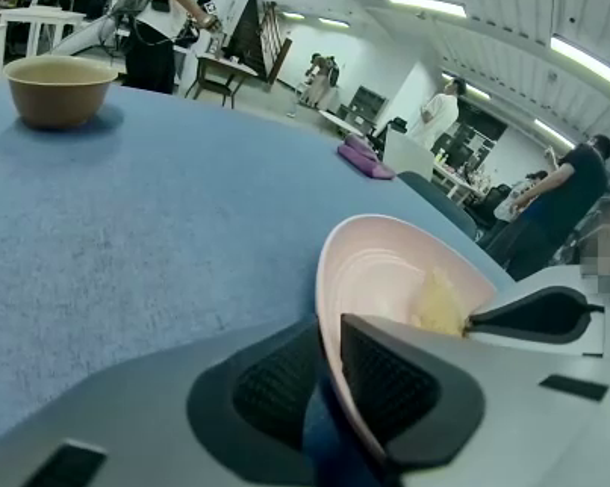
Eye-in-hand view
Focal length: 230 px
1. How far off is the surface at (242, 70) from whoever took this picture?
2029 millimeters
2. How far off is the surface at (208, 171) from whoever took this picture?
202 millimeters
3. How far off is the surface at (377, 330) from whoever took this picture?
95 millimeters
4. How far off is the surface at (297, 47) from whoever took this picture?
4232 millimeters
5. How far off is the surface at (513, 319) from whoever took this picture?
132 millimeters
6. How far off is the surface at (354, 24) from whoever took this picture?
3415 millimeters
